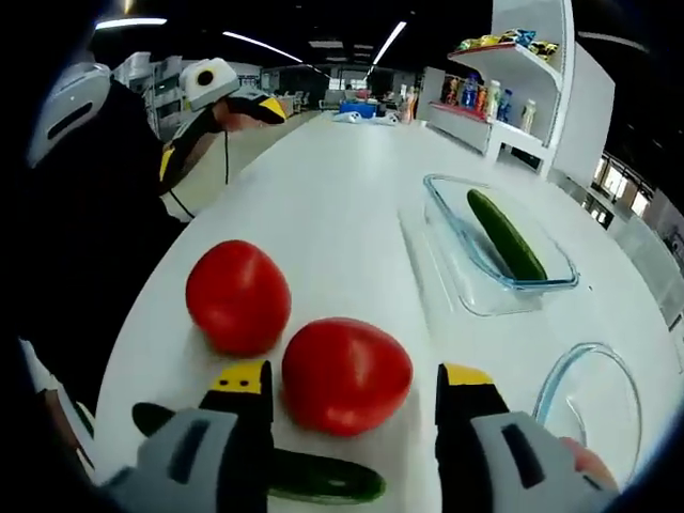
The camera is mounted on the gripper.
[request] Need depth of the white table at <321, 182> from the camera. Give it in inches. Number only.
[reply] 14.0
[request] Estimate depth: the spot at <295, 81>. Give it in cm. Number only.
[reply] 519.6
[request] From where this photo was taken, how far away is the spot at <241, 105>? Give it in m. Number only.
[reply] 0.215
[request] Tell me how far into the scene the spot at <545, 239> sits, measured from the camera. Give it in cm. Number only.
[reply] 19.4
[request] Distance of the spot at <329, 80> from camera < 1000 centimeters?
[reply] yes
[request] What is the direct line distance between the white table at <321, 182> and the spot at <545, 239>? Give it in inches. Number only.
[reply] 13.4
